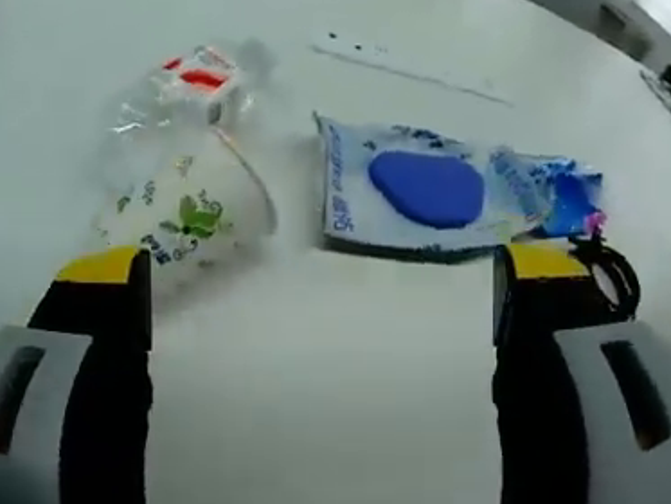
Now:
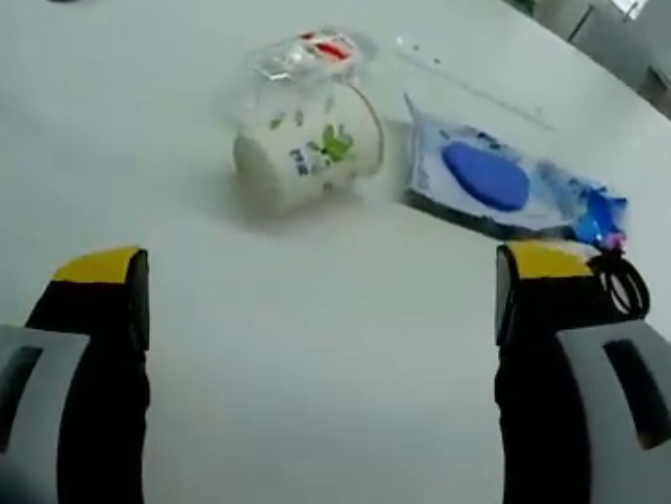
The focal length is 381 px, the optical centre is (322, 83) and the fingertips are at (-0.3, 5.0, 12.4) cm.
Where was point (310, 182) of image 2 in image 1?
[178, 268]
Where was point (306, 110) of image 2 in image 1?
[159, 179]
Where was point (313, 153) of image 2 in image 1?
[172, 236]
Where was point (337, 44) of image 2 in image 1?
[210, 68]
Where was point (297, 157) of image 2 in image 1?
[152, 244]
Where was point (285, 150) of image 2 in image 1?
[135, 238]
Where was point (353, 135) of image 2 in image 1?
[221, 201]
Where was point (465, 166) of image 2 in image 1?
[398, 182]
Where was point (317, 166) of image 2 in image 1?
[181, 249]
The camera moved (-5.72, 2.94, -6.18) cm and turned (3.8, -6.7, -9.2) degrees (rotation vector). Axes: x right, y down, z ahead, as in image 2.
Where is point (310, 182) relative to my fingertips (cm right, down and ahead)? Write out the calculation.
Same point in image 1: (178, 268)
Lens distortion: too large to triangulate
Depth by eye ≈ 22.0 cm
Right of the camera ≈ -0.7 cm
Down from the camera ≈ 5.9 cm
From the fingertips = (right, down, depth) - fingertips = (-0.7, 5.9, 22.0) - (-0.3, 5.0, 12.4) = (-0.4, 0.9, 9.6) cm
Would closing now pinch that exact spot? no
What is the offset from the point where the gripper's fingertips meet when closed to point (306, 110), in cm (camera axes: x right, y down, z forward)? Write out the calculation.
Same point in image 1: (159, 179)
Lens distortion: too large to triangulate
Depth by eye ≈ 23.9 cm
Right of the camera = (x - centre x) · depth / focal length = (306 - 322) · 23.9 / 381 = -1.0 cm
Down from the camera = (y - centre y) · depth / focal length = (110 - 83) · 23.9 / 381 = 1.7 cm
From the fingertips = (right, down, depth) - fingertips = (-1.0, 1.7, 23.9) - (-0.3, 5.0, 12.4) = (-0.7, -3.3, 11.5) cm
Would closing now pinch that exact spot? no
